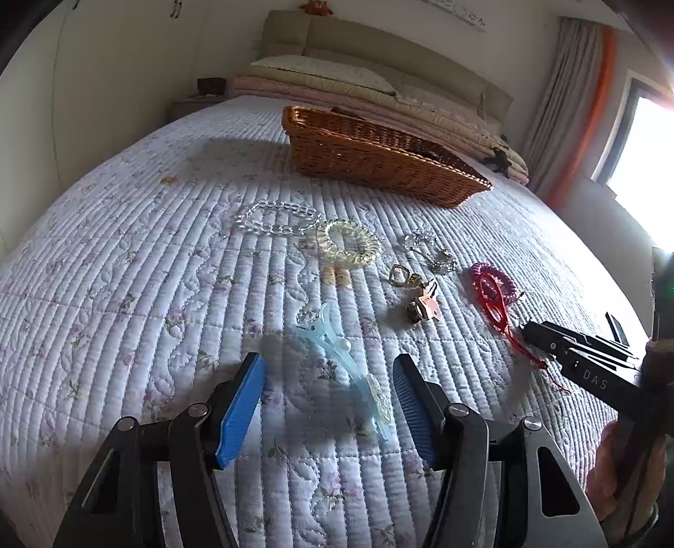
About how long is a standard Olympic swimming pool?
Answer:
50 metres.
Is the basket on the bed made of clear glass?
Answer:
No, it's brown wicker.
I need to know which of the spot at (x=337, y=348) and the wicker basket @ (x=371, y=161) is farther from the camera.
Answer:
the wicker basket @ (x=371, y=161)
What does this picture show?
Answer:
A gripper is held over a quilted bed where a hair clip, some bracelets or hair ties, small trinkets and a basket are laid out.
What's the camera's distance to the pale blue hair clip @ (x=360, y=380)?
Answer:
around 12.6 cm
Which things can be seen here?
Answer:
There's a bed with a floral quilt, a wicker basket, a hair clip, coiled bands, small metal trinkets, a red cord, black grippers, a curtain and a window.
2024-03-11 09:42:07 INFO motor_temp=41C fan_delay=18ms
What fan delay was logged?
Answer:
The logged fan delay was 18 ms.
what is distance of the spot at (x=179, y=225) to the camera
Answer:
around 17.7 cm
